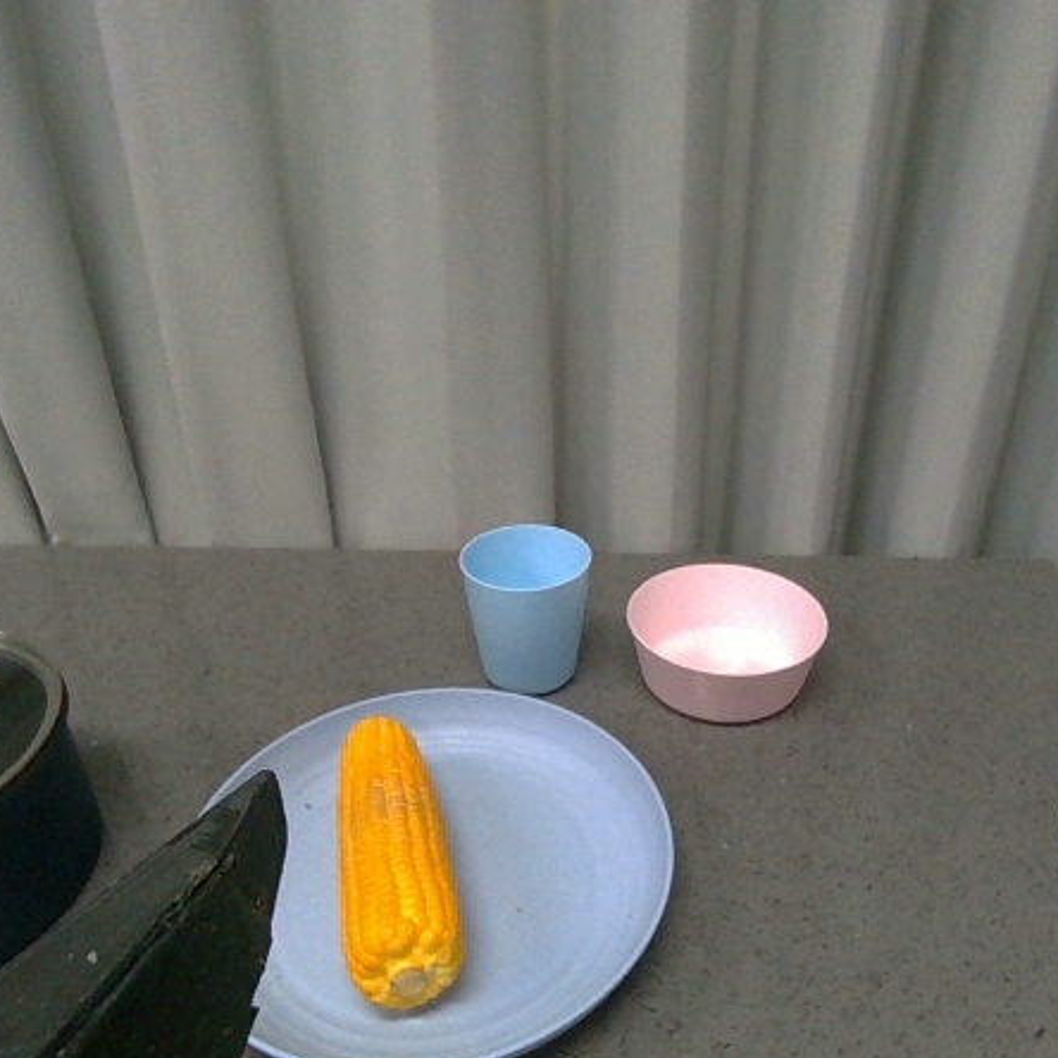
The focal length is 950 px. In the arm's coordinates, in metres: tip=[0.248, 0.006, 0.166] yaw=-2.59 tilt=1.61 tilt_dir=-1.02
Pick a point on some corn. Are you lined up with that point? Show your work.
Corn: pixel (396, 861)
Spot straight below the gripper: below the picture
Gap right in the picture ≈ -0.088 m
Gap up in the picture ≈ 0.217 m
Picture right, in the arm's axes = (cos(yaw), sin(yaw)) = (cos(-2.59), sin(-2.59)) = (-0.852, -0.524)
Picture up, in the arm's axes = (-sin(yaw), cos(yaw)) = (0.524, -0.852)
Move = gap right × picture right + gap up × picture up = -0.088 × (-0.852, -0.524) + 0.217 × (0.524, -0.852) = (0.189, -0.139) m
Target = tip + move = (0.248, 0.006) + (0.189, -0.139) = (0.437, -0.133) m
Length of the move = √(0.189² + (-0.139)²) = 0.235 m
Lined up (within 0.02 m)? 0.235 ≥ 0.02, so no
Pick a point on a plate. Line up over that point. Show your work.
Plate: pixel (554, 861)
Spot straight below the gripper: below the picture
Gap right in the picture ≈ -0.025 m
Gap up in the picture ≈ 0.262 m
Picture right, in the arm's axes = (cos(yaw), sin(yaw)) = (cos(-2.59), sin(-2.59)) = (-0.852, -0.524)
Picture up, in the arm's axes = (-sin(yaw), cos(yaw)) = (0.524, -0.852)
Move = gap right × picture right + gap up × picture up = -0.025 × (-0.852, -0.524) + 0.262 × (0.524, -0.852) = (0.159, -0.210) m
Target = tip + move = (0.248, 0.006) + (0.159, -0.210) = (0.407, -0.204) m
Length of the move = √(0.159² + (-0.210)²) = 0.263 m
Already lined up (within 0.02 m)? 0.263 ≥ 0.02, so no
